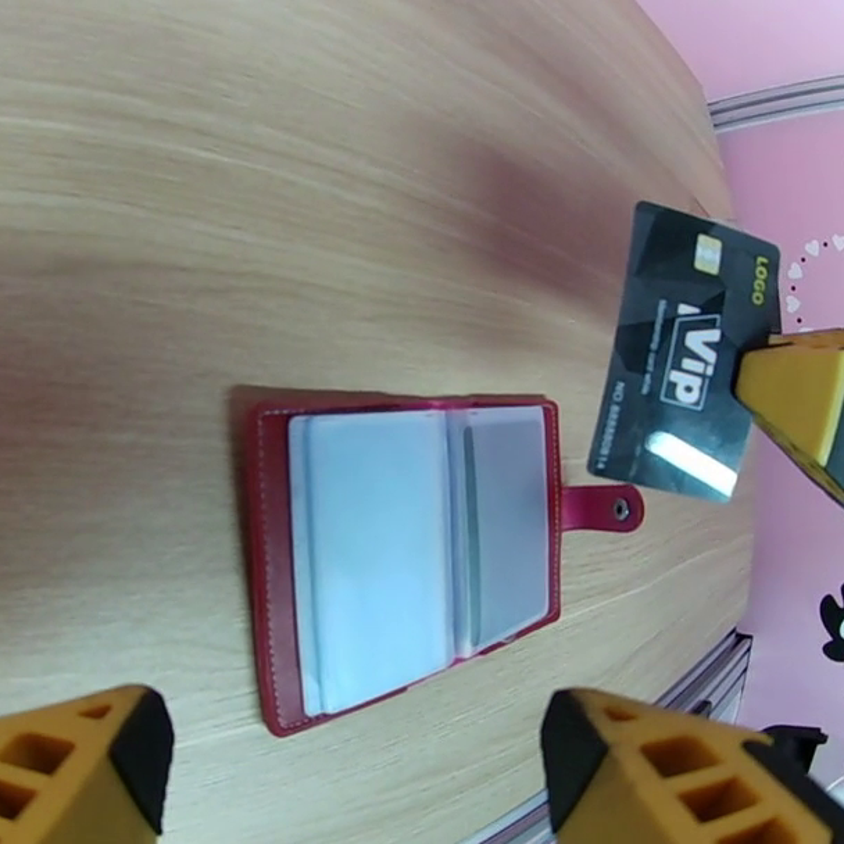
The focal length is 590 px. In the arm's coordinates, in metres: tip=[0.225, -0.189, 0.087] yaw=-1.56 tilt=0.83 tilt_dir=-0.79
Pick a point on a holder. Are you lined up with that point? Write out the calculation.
Holder: at (410, 543)
Going straight down, the gripper lands at: (177, 620)
Error right in the picture ≈ 0.078 m
Error up in the picture ≈ 0.018 m
Picture right, in the arm's axes = (cos(yaw), sin(yaw)) = (cos(-1.56), sin(-1.56)) = (0.011, -1.000)
Picture up, in the arm's axes = (-sin(yaw), cos(yaw)) = (1.000, 0.011)
Move = error right * picture right + error up * picture up = 0.078 * (0.011, -1.000) + 0.018 * (1.000, 0.011) = (0.019, -0.078) m
Target = tip + move = (0.225, -0.189) + (0.019, -0.078) = (0.244, -0.267) m
Distance to move = sqrt(0.019^2 + (-0.078)^2) = 0.080 m
Lined up (within 0.02 m)? 0.080 >= 0.02, so no
